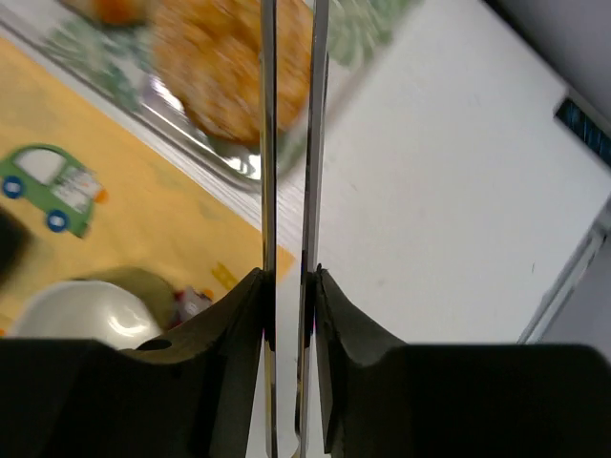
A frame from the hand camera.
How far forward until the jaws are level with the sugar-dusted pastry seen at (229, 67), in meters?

Approximately 0.170 meters.

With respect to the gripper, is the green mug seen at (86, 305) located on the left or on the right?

Left.

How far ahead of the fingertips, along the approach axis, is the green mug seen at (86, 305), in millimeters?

Approximately 22 millimeters.

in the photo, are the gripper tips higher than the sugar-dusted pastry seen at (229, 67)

No.

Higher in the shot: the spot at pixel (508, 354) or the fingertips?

The fingertips.

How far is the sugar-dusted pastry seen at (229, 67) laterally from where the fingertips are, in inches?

Left: 1.9 inches.

